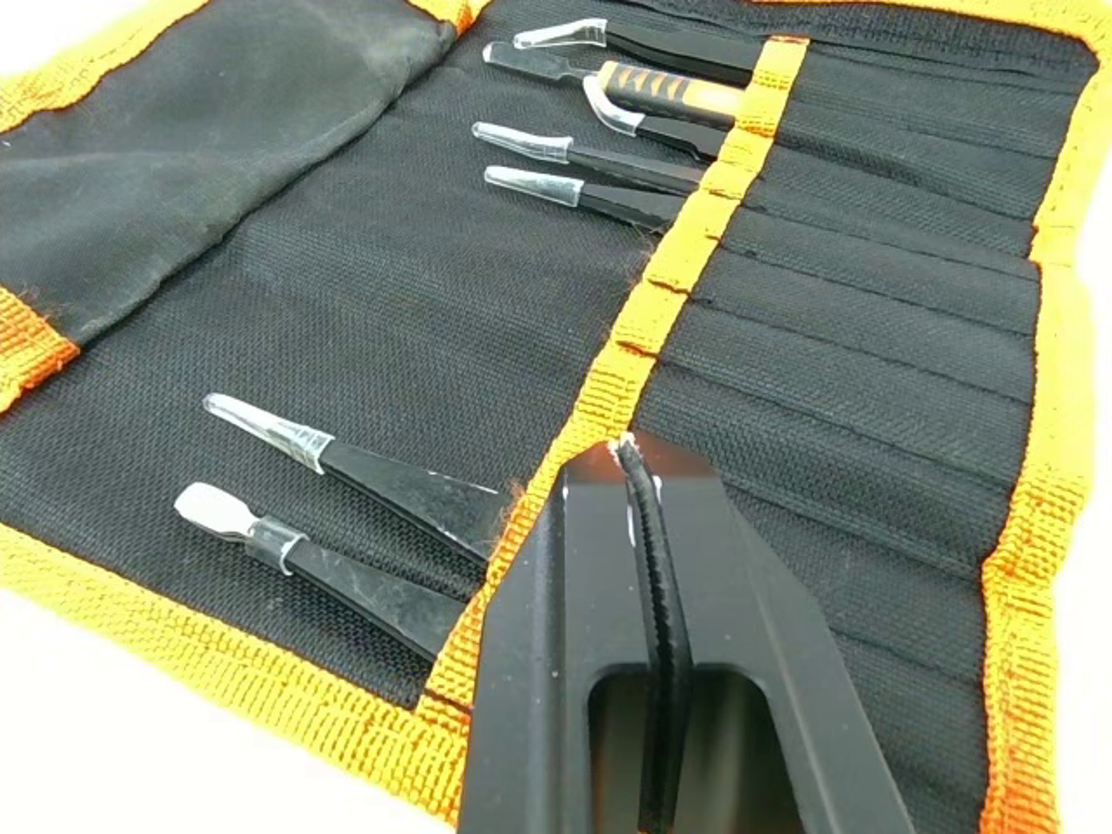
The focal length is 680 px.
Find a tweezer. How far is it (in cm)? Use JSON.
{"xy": [669, 178], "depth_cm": 15.1}
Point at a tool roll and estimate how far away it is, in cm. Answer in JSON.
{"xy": [249, 209], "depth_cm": 14.4}
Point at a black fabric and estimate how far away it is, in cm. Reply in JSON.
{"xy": [198, 129], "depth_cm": 15.2}
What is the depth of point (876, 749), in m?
0.054
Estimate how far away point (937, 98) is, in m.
0.161
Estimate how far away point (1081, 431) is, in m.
0.112
